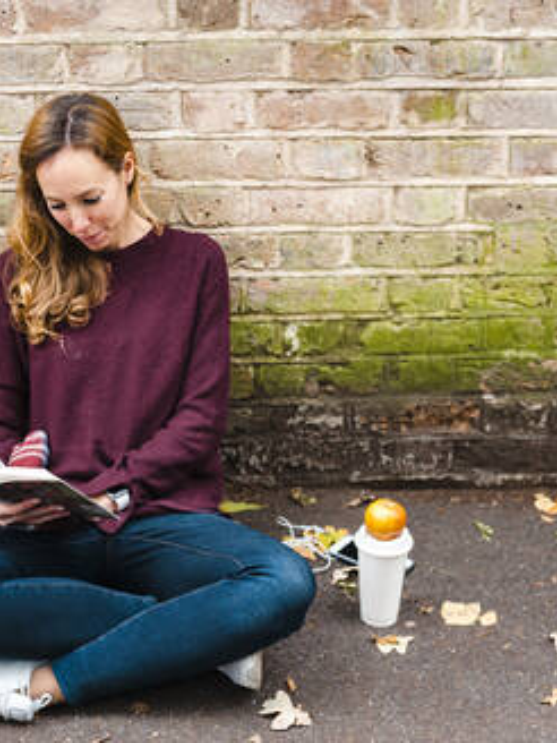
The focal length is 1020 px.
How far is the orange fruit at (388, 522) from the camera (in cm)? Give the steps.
Edges: (363, 519), (407, 519)
Real size ~ 12.4 cm
Size in the image = 407 - 363 = 44 px
Distance = focal length * real size / size in the image = 1020 * 12.4 / 44 = 287.5 cm
